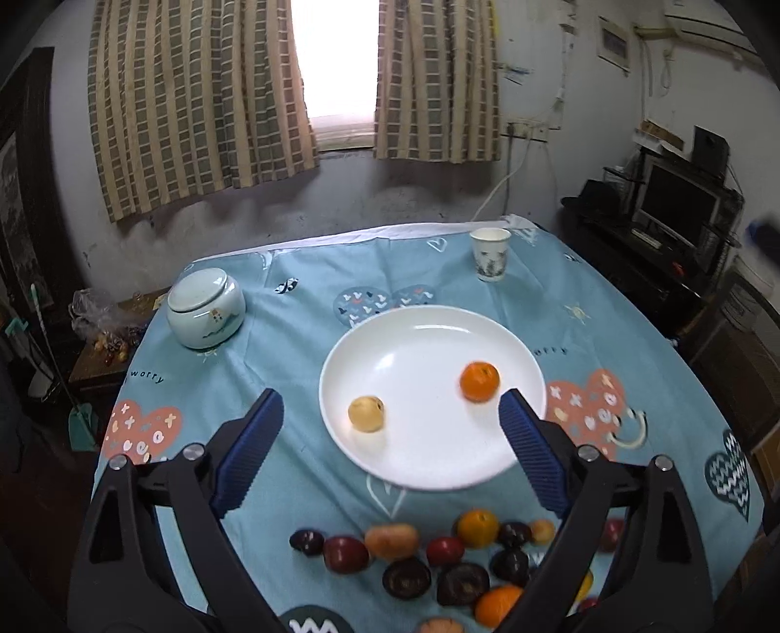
Q1. Which side of centre would the lidded jar appear on in a copy of this photo wrongly mirrored left-to-right twice, left or right?
A1. left

Q2. Which one would leave more free room on a small plate if set down on it, the lidded jar or the bright orange mandarin at <480, 381>?
A2. the bright orange mandarin

Q3. Were the paper cup and the pale yellow fruit at <366, 412> swapped, would the camera then see the paper cup to the right or left of the pale yellow fruit at <366, 412>?
A3. left

Q4. If I'm setting the lidded jar down, will it need less room than the bright orange mandarin at <480, 381>?
A4. no

Q5. For a narrow frame that holds only half the photo, right or left, which half should go in so the lidded jar is excluded?
A5. right

Q6. The arm nudges the paper cup directly toward the pale yellow fruit at <366, 412>. In which image direction does the paper cup move, right or left?
A6. left

